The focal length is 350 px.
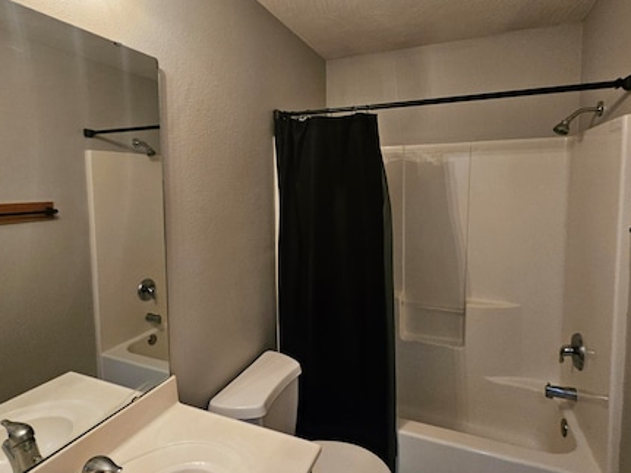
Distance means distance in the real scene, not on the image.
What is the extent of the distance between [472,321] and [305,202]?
1265 mm

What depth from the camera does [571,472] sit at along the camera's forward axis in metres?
1.48

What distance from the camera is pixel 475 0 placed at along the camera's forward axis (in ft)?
5.10

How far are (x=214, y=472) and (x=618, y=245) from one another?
5.06 feet

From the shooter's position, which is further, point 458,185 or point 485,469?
point 458,185

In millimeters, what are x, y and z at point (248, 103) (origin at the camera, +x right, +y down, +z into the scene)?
(-300, -594, 1479)

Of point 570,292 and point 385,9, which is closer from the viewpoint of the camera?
point 385,9

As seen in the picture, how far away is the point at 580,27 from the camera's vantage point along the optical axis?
1816mm

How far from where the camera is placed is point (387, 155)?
2.17m

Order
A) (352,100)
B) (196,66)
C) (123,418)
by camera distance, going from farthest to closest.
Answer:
(352,100) → (196,66) → (123,418)

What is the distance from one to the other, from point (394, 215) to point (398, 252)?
24 centimetres

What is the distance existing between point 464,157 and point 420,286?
0.83m

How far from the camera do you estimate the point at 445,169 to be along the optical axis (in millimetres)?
2103

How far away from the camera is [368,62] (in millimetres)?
2202

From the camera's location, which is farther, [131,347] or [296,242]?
[296,242]

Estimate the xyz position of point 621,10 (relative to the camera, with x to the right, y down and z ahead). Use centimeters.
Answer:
(120, -90, 134)

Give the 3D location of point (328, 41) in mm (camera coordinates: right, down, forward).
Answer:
(73, -1159, 1969)

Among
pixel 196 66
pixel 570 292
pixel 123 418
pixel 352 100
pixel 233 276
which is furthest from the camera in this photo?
pixel 352 100

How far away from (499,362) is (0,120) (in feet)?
8.04

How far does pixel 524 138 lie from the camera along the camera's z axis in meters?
2.00

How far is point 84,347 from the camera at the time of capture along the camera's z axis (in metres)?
0.91

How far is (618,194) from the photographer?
4.30ft

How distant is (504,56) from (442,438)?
2.04 metres
